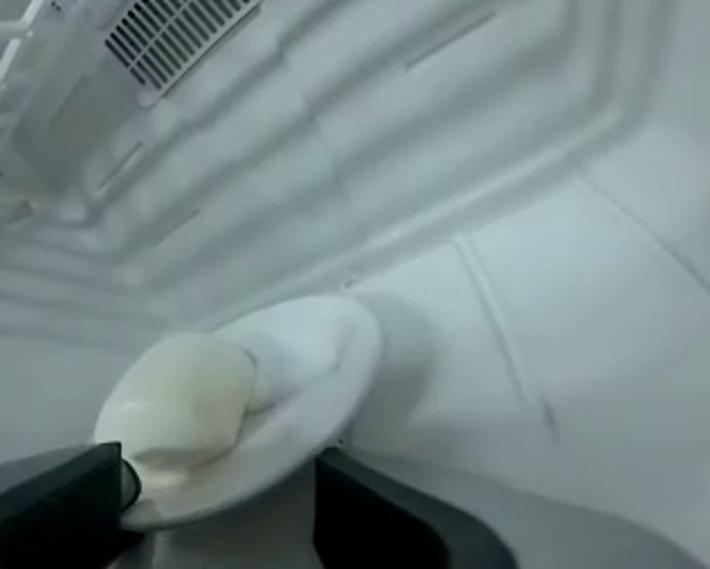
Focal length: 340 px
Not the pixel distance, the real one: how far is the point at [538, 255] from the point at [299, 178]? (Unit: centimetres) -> 13.2 centimetres
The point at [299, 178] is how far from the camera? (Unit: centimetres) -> 20.1 centimetres
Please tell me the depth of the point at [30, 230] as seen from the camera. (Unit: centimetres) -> 16.8 centimetres
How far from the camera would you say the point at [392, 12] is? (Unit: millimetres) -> 153 millimetres
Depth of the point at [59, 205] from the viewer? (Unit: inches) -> 7.6 inches
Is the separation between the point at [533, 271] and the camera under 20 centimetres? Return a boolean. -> True
